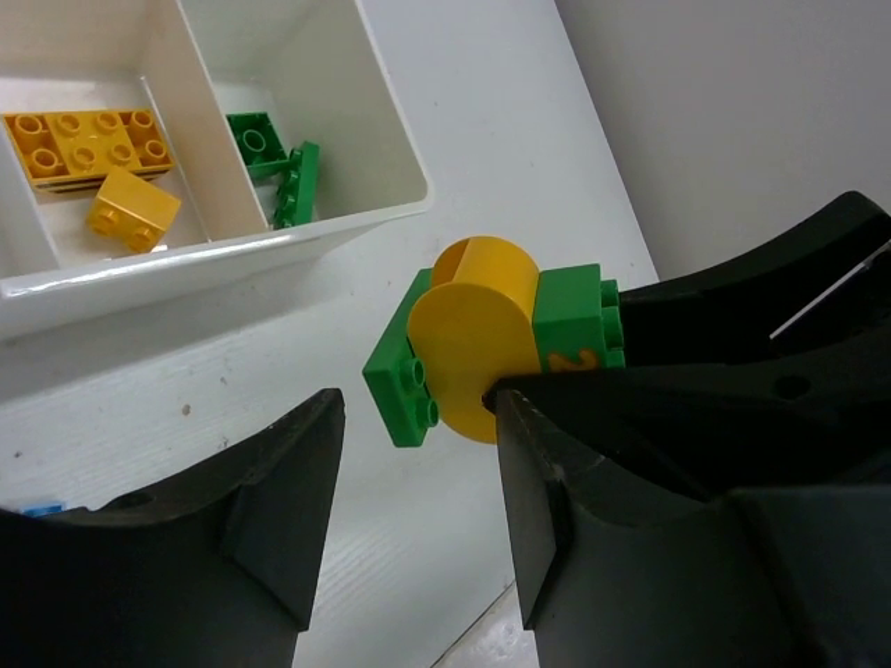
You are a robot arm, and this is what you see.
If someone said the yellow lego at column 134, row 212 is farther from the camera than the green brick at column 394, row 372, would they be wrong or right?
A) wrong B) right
B
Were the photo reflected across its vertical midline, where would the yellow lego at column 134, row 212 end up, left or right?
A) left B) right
B
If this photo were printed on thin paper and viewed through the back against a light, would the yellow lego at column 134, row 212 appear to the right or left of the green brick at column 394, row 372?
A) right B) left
A
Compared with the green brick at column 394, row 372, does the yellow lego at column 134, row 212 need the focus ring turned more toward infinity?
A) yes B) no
A
